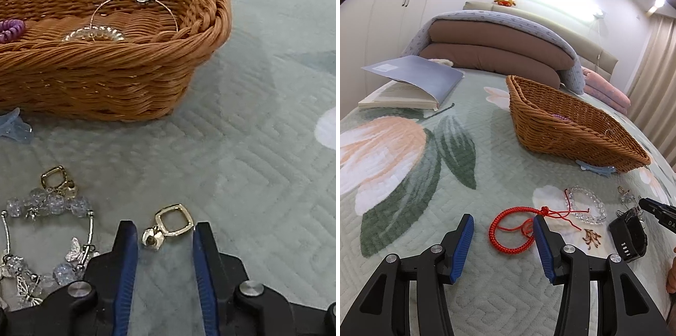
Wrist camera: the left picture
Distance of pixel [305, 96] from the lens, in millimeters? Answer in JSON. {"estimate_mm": 187}
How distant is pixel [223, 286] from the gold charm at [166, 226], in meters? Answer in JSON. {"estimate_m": 0.056}
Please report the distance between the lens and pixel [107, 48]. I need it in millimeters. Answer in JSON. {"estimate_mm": 111}
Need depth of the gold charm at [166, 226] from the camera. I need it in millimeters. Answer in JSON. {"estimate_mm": 134}
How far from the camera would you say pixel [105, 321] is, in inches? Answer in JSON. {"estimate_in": 2.8}
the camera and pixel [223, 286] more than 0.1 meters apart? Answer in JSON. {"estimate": false}
